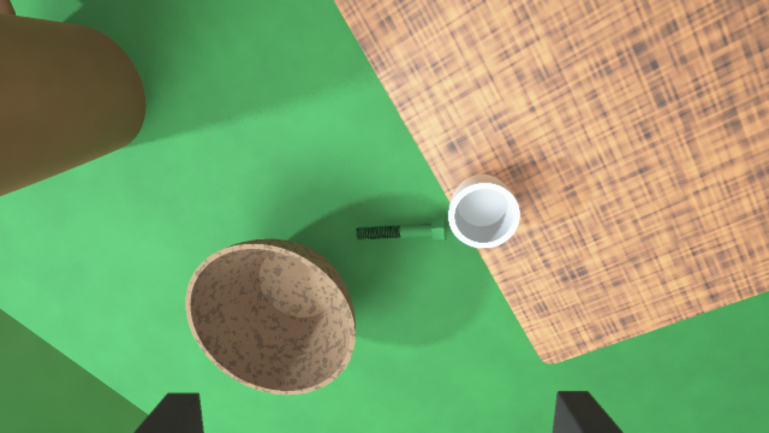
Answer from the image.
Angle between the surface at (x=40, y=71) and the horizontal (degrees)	87 deg
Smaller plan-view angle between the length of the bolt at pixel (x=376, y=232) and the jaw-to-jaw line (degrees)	7 deg
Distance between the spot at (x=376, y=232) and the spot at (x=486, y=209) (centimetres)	6 cm
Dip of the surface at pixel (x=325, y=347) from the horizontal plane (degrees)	64 deg
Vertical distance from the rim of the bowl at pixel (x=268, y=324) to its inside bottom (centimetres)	5 cm
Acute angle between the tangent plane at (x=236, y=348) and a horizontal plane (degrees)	69 deg
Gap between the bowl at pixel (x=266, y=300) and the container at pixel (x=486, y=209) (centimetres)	7 cm
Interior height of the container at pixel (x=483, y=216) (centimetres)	2 cm
